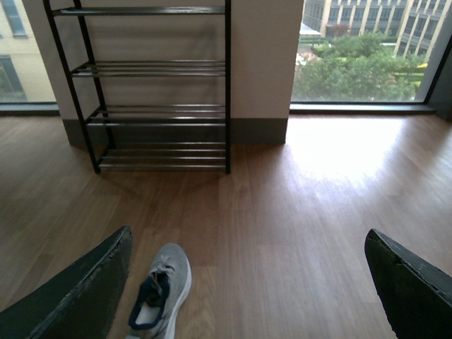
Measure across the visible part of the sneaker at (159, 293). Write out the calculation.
True size: about 10.3 cm
Edge pixels: (139, 287), (183, 301)
Size in the image = sqrt((183 - 139)^2 + (301 - 287)^2) = 46 px
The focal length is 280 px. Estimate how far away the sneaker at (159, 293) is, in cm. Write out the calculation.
Distance = focal length * true size / size in the image = 280 * 10.3 / 46 = 62.7 cm
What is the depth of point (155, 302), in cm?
60.0
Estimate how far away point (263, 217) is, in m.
0.84
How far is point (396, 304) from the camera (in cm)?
8.3
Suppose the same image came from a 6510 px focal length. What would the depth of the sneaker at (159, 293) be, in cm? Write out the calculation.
Distance = focal length * true size / size in the image = 6510 * 10.3 / 46 = 1457.7 cm
